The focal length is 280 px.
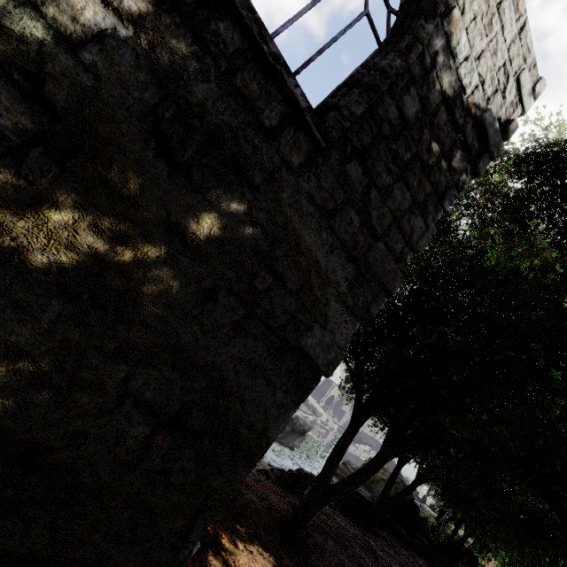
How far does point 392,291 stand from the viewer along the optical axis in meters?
3.69

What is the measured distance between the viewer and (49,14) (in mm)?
1797

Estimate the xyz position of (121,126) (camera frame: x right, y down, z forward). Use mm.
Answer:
(-1172, -1140, 2055)

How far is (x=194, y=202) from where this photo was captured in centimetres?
237

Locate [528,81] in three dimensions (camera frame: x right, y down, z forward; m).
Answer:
(3.93, -3.24, 4.54)

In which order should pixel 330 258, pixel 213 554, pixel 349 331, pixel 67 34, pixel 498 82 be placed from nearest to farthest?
pixel 67 34 → pixel 330 258 → pixel 349 331 → pixel 498 82 → pixel 213 554

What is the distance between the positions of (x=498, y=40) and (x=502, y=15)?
328 millimetres

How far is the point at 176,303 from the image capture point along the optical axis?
2.42m

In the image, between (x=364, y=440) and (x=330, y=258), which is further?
(x=364, y=440)

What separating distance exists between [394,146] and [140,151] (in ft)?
9.18

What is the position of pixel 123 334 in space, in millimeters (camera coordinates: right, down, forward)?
(-1272, 405, 2256)

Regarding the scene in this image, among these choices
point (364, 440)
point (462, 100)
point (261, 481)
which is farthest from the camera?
point (364, 440)

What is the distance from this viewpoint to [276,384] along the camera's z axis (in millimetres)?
3049

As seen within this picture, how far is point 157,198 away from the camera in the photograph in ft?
7.33

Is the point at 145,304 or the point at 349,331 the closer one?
the point at 145,304

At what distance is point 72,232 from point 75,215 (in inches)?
4.8

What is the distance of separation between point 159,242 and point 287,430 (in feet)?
96.6

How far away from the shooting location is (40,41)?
1795 mm

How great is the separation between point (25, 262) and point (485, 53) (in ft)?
19.3

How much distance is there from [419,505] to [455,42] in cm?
5383

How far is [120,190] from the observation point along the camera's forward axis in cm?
211

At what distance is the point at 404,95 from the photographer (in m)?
3.36

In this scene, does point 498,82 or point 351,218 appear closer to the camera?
point 351,218
